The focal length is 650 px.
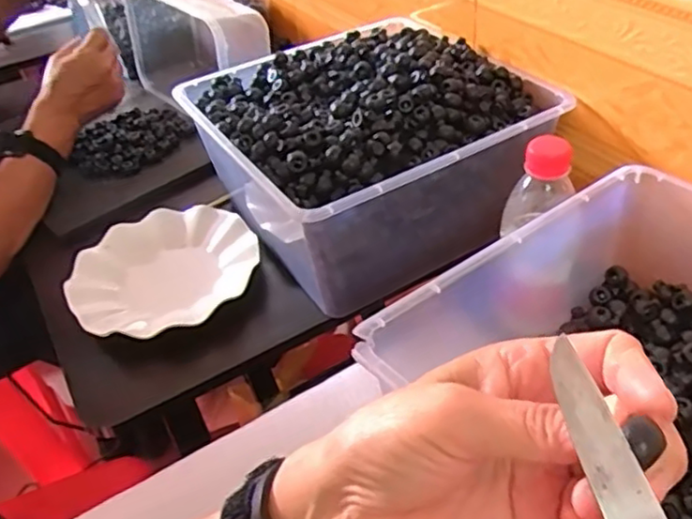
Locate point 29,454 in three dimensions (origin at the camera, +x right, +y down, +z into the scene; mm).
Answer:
(-460, 283, 969)

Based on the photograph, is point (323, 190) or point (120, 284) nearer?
point (323, 190)

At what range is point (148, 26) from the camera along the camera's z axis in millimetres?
949

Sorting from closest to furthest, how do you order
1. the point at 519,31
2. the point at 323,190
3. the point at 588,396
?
1. the point at 588,396
2. the point at 323,190
3. the point at 519,31

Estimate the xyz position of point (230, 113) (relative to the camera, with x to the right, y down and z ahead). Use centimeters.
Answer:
(-11.0, -13.9, 61.7)

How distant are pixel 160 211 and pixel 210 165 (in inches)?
4.23

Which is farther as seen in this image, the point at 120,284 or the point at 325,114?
the point at 120,284

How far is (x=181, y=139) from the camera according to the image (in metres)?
0.837

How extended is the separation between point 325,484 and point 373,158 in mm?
338

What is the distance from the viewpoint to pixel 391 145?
0.547 m

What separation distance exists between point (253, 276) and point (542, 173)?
0.955 feet

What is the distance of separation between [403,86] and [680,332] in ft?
1.018

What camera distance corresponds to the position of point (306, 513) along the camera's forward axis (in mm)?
255

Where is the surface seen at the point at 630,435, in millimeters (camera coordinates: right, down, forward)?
(84, 52, 187)

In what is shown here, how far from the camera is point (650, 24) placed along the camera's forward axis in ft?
1.602

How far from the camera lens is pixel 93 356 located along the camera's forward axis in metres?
0.597

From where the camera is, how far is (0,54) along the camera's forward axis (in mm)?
1064

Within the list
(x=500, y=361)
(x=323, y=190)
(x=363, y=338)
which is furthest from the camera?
(x=323, y=190)

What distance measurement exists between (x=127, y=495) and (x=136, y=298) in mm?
212

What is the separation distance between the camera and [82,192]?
0.772 metres

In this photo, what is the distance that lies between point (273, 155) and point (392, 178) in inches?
4.42

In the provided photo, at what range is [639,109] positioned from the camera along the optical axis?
531 millimetres

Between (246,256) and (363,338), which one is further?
(246,256)
